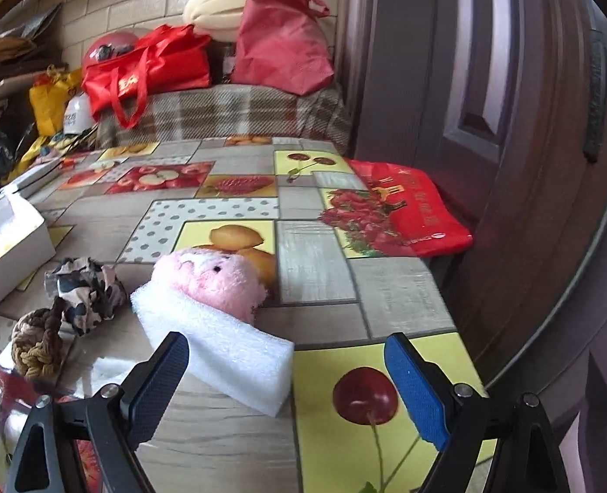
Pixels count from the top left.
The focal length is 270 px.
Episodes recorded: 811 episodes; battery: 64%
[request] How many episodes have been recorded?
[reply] 811 episodes
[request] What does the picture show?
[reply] A two-jawed gripper is over a fruit-patterned tabletop holding a pink fluffy toy, a white foam block and a few other items.
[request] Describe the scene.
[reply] A gripper with blue pads reaches over a table covered with a fruit-patterned cloth, where a fluffy pink toy sits behind a white foam block. Knotted rope and fabric items and a white box are on the left. Red bags rest on a plaid-covered surface in the background, and a dark door stands on the right.
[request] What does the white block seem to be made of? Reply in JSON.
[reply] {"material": "foam"}
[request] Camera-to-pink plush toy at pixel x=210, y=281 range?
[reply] 0.144 meters.
